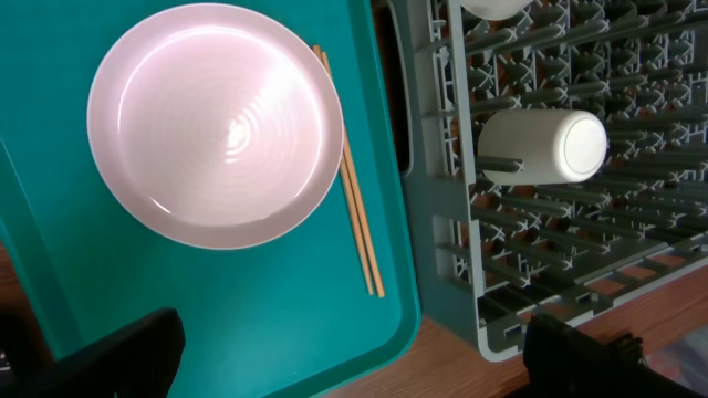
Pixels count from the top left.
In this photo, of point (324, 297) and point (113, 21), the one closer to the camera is point (113, 21).
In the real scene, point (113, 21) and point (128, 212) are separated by 5.5 in, point to point.
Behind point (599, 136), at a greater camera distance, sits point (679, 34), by 5.9 in.
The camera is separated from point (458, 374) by 16.8 in.
